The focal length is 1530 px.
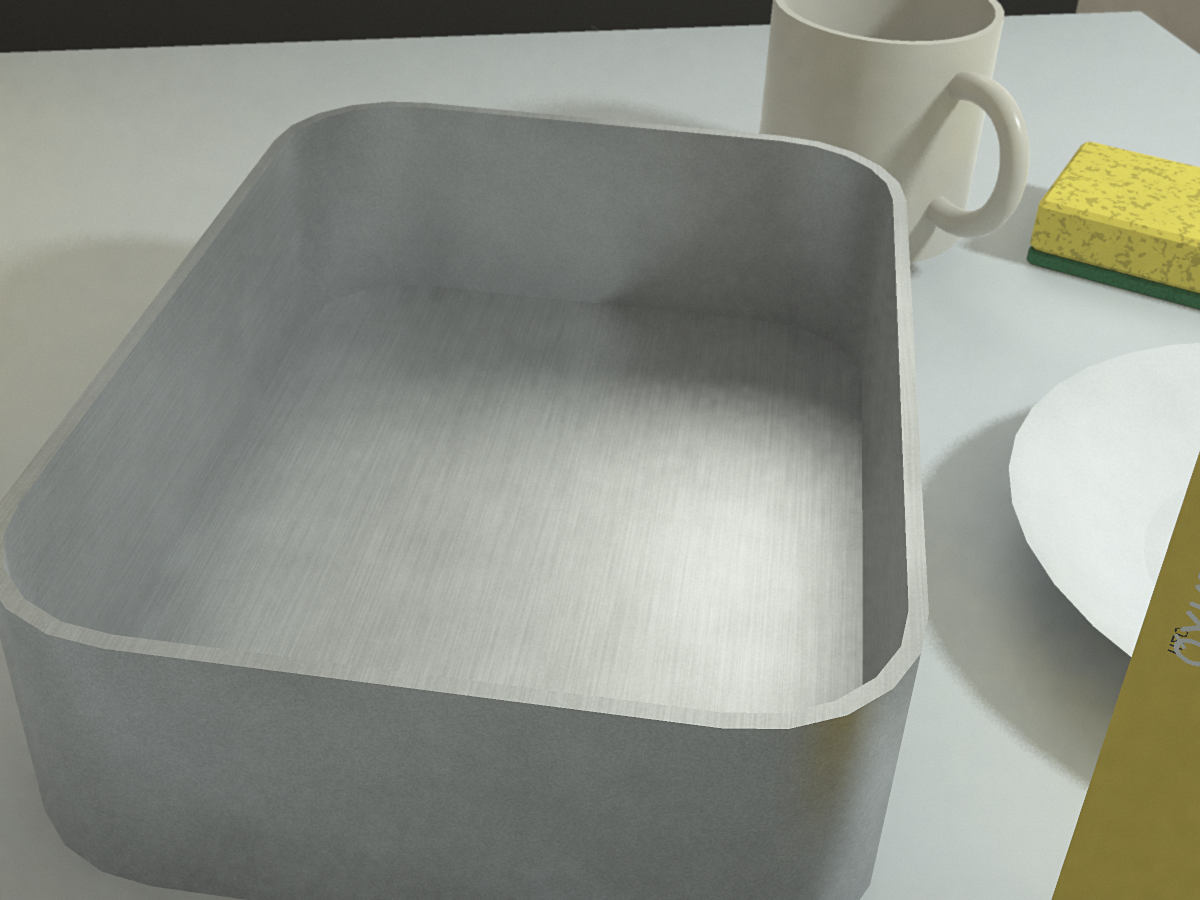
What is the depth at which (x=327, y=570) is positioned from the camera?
413mm

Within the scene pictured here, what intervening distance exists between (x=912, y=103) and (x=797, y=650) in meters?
0.230

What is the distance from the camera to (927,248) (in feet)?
1.885

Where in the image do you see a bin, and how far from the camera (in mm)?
(490,508), 438 mm

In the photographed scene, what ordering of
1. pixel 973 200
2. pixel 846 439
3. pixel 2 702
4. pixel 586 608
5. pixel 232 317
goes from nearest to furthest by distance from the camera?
pixel 2 702 → pixel 586 608 → pixel 232 317 → pixel 846 439 → pixel 973 200

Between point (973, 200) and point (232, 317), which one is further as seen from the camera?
point (973, 200)

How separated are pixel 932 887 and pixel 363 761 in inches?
5.19

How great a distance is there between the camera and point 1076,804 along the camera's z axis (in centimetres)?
36.0

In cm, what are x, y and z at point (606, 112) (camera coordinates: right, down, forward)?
(0.3, -15.0, 67.8)

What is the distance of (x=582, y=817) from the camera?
0.980ft

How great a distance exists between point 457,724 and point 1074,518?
21.3cm

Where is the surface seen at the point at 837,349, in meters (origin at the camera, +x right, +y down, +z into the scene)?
(0.080, -0.034, 0.516)

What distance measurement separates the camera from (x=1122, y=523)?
0.438m

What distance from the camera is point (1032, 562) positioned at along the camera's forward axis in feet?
1.420

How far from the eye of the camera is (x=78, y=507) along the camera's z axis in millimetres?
355

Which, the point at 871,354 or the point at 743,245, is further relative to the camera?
the point at 743,245

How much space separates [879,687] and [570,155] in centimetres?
26.5

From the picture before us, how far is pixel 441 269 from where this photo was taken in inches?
21.11
